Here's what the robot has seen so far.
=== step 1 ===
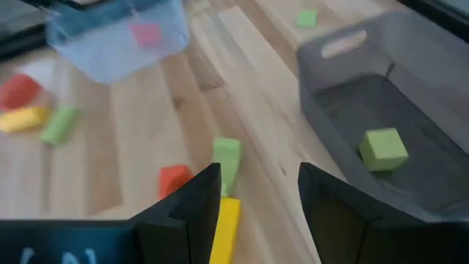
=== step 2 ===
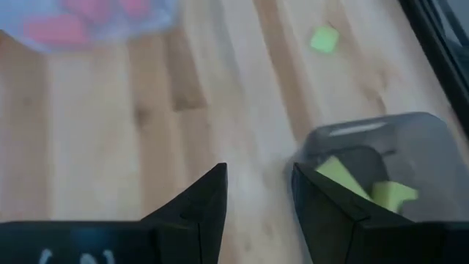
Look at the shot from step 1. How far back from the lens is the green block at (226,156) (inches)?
10.2 inches.

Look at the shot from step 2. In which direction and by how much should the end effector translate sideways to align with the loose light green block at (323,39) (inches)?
Right 4.2 inches.

